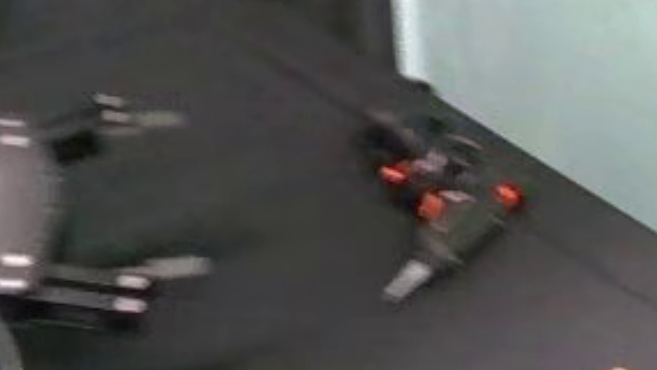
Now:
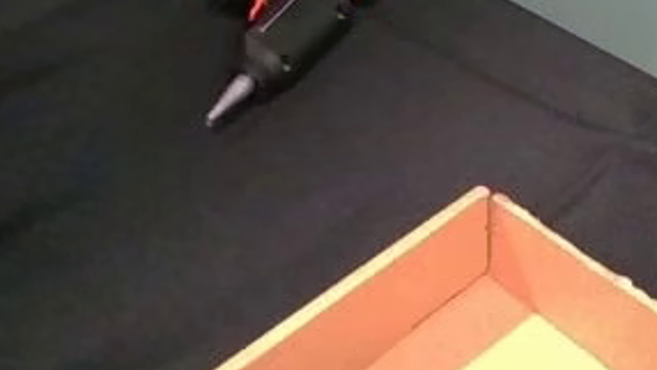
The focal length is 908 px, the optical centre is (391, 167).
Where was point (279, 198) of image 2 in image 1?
[446, 365]
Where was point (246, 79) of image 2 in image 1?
[423, 265]
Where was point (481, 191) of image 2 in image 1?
out of view
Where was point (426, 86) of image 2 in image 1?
[568, 285]
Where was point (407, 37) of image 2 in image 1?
[552, 243]
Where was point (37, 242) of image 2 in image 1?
out of view
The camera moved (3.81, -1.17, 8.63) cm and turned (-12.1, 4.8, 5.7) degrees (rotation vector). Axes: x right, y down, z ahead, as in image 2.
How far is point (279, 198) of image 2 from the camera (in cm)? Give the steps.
Same point in image 1: (446, 365)
Lens distortion: small
Corrected for the turn = (446, 365) rotated by (12.1, -4.8, -5.7) degrees = (379, 168)
Disparity in x = 379 - 279 = 100 px
Pixels from centre = 379 - 391 = -12 px
Depth = (focal length * move right - pixels from centre * move ahead) / disparity = (908 * 3.81 - (-12) * 8.63) / 100 = (3459.48 - (-103.56)) / 100 = 3563.04 / 100 = 35.6 cm
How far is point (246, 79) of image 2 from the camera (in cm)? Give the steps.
Same point in image 1: (423, 265)
Lens distortion: small
Corrected for the turn = (423, 265) rotated by (12.1, -4.8, -5.7) degrees = (347, 73)
Disparity in x = 347 - 246 = 101 px
Pixels from centre = 347 - 391 = -44 px
Depth = (focal length * move right - pixels from centre * move ahead) / disparity = (908 * 3.81 - (-44) * 8.63) / 101 = (3459.48 - (-379.72)) / 101 = 3839.2 / 101 = 38.0 cm
